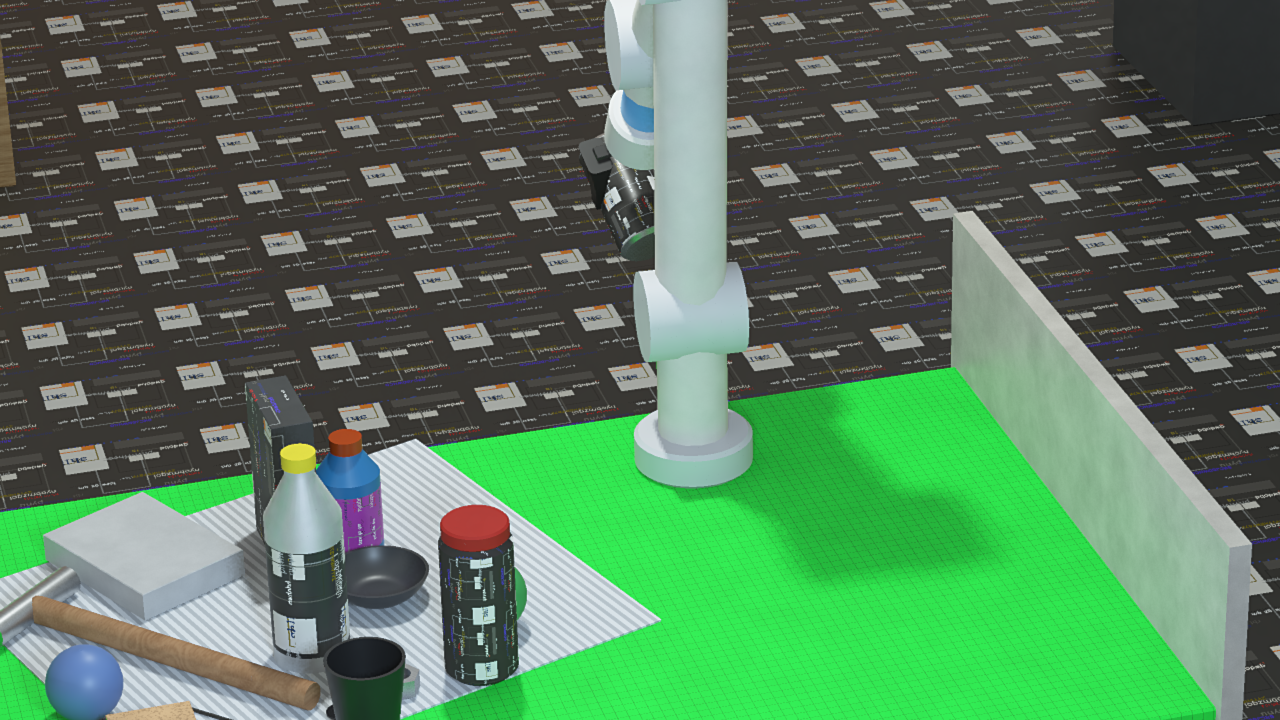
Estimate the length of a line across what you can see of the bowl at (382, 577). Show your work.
Physical span ~ 7.4 cm
Opposite edges: (346, 577), (426, 577)
Span in the image = 426 - 346 = 80 px
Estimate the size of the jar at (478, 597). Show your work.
Physical span ~ 15.8 cm
Opposite edges: (474, 505), (482, 685)
Span in the image = sqrt((482 - 474)**2 + (685 - 505)**2) = 180 px
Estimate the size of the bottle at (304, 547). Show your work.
Physical span ~ 20.9 cm
Opposite edges: (296, 444), (314, 672)
Span in the image = sqrt((314 - 296)**2 + (672 - 444)**2) = 229 px
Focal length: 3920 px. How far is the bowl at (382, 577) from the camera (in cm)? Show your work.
Depth = focal length * physical span / span in the image = 3920 * 7.4 / 80 = 362.6 cm
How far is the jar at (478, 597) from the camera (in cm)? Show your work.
Depth = focal length * physical span / span in the image = 3920 * 15.8 / 180 = 344.1 cm
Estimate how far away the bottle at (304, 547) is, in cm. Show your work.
Depth = focal length * physical span / span in the image = 3920 * 20.9 / 229 = 357.8 cm
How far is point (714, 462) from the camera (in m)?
3.68
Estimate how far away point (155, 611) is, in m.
3.51
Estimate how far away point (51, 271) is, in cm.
573.6
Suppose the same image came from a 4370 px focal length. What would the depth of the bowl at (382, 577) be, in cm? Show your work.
Depth = focal length * physical span / span in the image = 4370 * 7.4 / 80 = 404.2 cm
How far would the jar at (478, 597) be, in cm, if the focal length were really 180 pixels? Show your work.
Depth = focal length * physical span / span in the image = 180 * 15.8 / 180 = 15.8 cm
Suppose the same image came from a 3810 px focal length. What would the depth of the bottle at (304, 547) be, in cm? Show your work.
Depth = focal length * physical span / span in the image = 3810 * 20.9 / 229 = 347.7 cm
